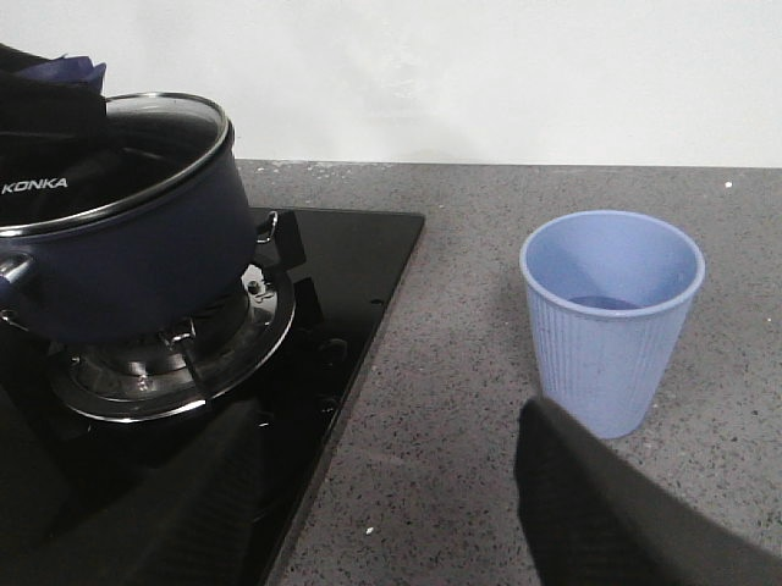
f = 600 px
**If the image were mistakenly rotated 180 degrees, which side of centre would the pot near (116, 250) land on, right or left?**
right

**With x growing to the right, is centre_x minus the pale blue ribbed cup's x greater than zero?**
no

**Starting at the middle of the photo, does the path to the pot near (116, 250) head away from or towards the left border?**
towards

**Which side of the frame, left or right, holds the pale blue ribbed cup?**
right

